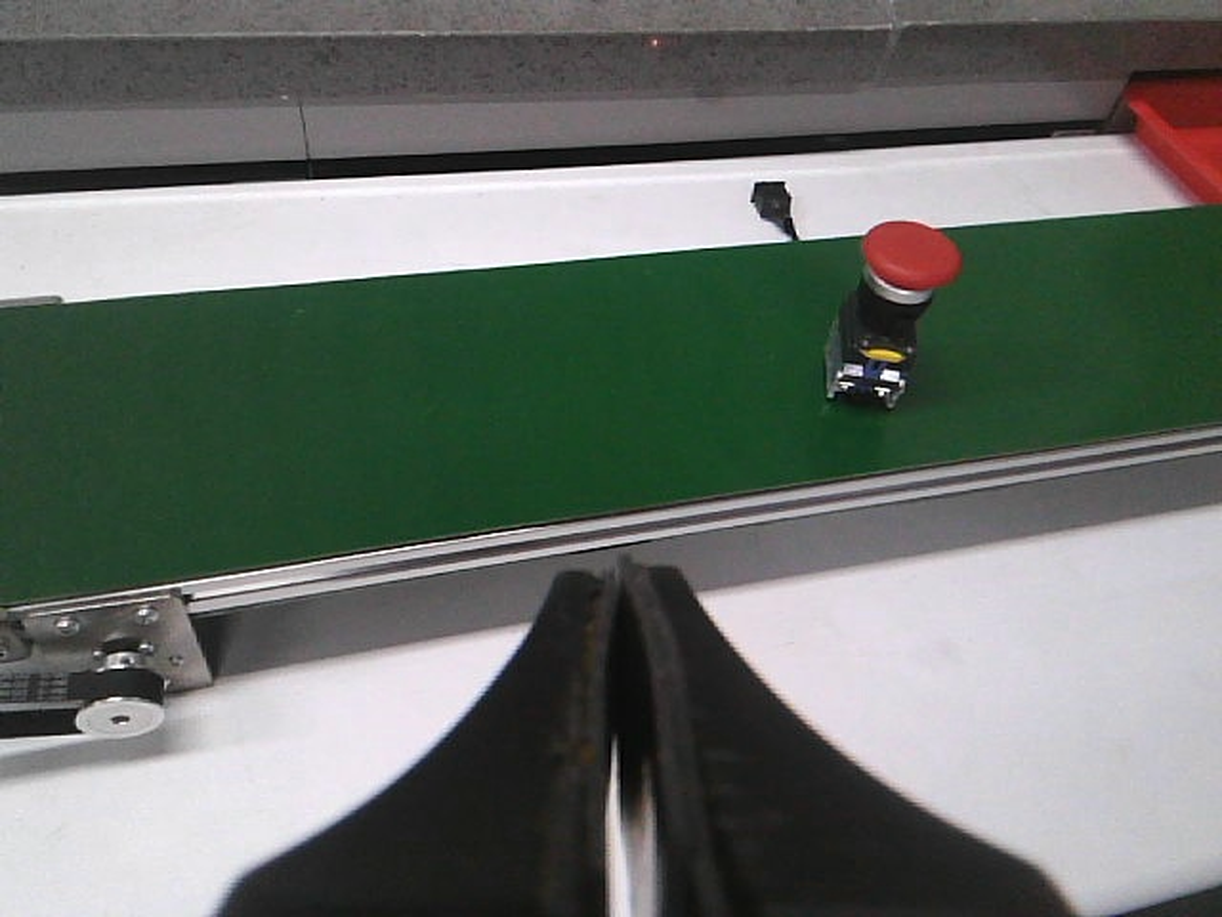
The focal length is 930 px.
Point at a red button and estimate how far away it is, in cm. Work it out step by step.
Location: (909, 256)
Opposite edges: (865, 255), (961, 255)
Apparent span = 961 - 865 = 96 px
Physical span ≈ 3.7 cm
Distance = focal length · physical span / apparent span = 930 · 3.7 / 96 = 35.8 cm
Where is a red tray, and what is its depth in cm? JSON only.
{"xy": [1177, 109], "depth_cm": 71.3}
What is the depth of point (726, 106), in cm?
62.5
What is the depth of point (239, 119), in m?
0.55
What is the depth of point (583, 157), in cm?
62.9
